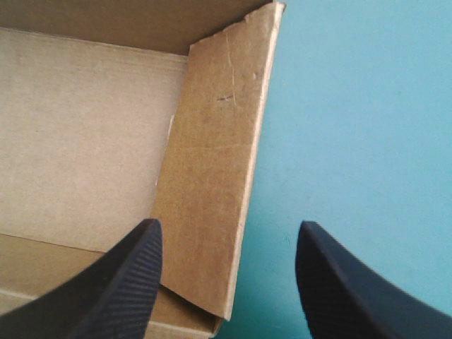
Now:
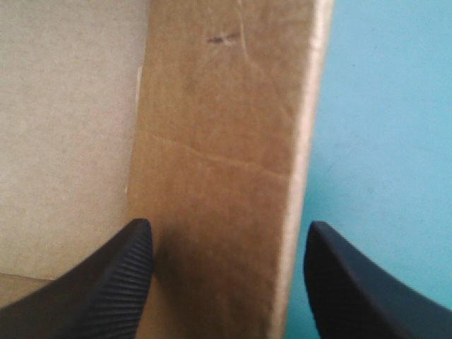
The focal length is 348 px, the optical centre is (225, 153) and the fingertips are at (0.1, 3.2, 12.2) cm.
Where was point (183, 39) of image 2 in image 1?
[203, 99]
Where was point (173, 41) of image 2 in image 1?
[197, 101]
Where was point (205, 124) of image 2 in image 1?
[213, 135]
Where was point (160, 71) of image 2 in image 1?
[187, 115]
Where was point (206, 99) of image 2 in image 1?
[215, 124]
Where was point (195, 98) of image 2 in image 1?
[208, 124]
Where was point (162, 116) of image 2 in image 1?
[187, 137]
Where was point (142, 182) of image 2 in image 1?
[170, 174]
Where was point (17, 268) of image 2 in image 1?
[76, 242]
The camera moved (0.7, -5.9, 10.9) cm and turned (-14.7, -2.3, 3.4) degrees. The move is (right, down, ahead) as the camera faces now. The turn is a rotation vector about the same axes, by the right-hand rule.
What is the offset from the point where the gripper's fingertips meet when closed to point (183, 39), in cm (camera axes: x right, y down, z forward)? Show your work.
Same point in image 1: (203, 99)
Lens distortion: small
Corrected for the turn = (203, 99) rotated by (14.7, 2.3, -3.4) degrees = (210, 3)
Shift in y = 3 - 39 = -36 px
Pixels from centre = 3 - 153 = -150 px
Depth = (focal length * move down - pixels from centre * move ahead) / shift = (348 * (-5.9) - (-150) * 10.9) / (-36) = (-2053.2 - (-1635)) / (-36) = -418.2 / (-36) = 11.6 cm
Right of the camera = (x - centre x) * depth / focal length = (183 - 225) * 11.6 / 348 = -1.4 cm
Down from the camera = (y - centre y) * depth / focal length = (39 - 153) * 11.6 / 348 = -3.8 cm
Offset = (right, down, depth) - fingertips = (-1.4, -3.8, 11.6) - (0.1, 3.2, 12.2) = (-1.5, -7.0, -0.6) cm
Between the fingers? no
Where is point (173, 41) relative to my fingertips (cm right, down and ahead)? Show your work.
Same point in image 1: (197, 101)
Lens distortion: small
Corrected for the turn = (197, 101) rotated by (14.7, 2.3, -3.4) degrees = (203, 6)
Shift in y = 6 - 41 = -35 px
Pixels from centre = 6 - 153 = -147 px
Depth = (focal length * move down - pixels from centre * move ahead) / shift = (348 * (-5.9) - (-147) * 10.9) / (-35) = (-2053.2 - (-1602.3)) / (-35) = -450.9 / (-35) = 12.9 cm
Right of the camera = (x - centre x) * depth / focal length = (173 - 225) * 12.9 / 348 = -1.9 cm
Down from the camera = (y - centre y) * depth / focal length = (41 - 153) * 12.9 / 348 = -4.2 cm
Offset = (right, down, depth) - fingertips = (-1.9, -4.2, 12.9) - (0.1, 3.2, 12.2) = (-2.0, -7.4, 0.7) cm
Between the fingers? no
